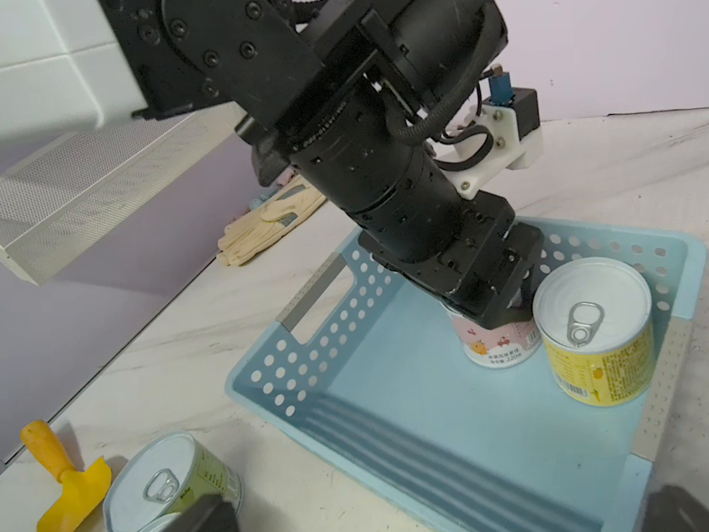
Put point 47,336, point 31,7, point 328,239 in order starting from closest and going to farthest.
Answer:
point 31,7 < point 328,239 < point 47,336

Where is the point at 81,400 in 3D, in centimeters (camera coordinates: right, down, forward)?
(-33.1, 15.5, 64.9)

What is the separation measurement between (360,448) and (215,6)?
30.4 cm

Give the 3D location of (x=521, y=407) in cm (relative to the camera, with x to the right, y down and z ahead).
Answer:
(12.4, 9.7, 32.5)

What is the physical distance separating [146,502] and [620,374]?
0.343 meters

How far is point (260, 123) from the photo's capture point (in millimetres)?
199

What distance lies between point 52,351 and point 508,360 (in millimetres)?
654

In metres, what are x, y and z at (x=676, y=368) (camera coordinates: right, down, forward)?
(0.161, 0.048, 0.206)

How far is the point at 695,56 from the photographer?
42.2 cm

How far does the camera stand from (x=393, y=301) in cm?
47.9

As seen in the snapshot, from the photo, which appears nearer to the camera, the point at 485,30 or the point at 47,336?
the point at 485,30

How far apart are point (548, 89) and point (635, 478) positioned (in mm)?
488

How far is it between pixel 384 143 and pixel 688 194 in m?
0.333

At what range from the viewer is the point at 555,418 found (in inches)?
12.09

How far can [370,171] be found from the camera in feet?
0.748

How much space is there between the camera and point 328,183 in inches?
8.95

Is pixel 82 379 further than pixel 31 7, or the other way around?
pixel 82 379

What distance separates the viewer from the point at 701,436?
0.825ft

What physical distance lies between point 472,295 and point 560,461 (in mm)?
123

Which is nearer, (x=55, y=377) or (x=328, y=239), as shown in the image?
(x=328, y=239)

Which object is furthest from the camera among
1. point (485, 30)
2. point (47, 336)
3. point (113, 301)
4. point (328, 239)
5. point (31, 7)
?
point (113, 301)

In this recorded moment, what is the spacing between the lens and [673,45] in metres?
0.428

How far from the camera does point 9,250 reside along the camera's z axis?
551mm
